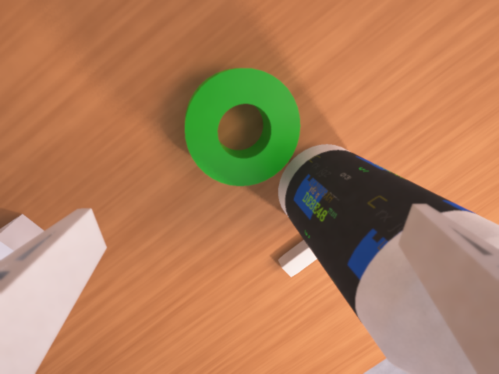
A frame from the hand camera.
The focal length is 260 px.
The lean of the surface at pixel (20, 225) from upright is 0 deg.
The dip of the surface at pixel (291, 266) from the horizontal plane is 2 deg.
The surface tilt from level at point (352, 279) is 90 deg.
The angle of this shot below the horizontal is 63 deg.
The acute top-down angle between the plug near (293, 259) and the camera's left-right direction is 37 deg.
